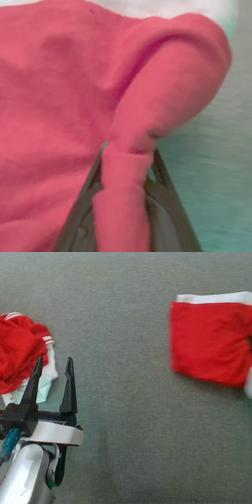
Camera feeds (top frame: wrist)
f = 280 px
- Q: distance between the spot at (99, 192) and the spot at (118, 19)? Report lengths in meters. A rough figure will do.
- about 0.07 m
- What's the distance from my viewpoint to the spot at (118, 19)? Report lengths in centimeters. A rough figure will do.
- about 12 cm
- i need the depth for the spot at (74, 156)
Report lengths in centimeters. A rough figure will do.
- about 10 cm
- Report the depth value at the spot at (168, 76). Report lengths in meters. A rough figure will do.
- about 0.09 m
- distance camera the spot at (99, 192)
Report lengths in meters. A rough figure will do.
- about 0.07 m
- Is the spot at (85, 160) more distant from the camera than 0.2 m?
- no
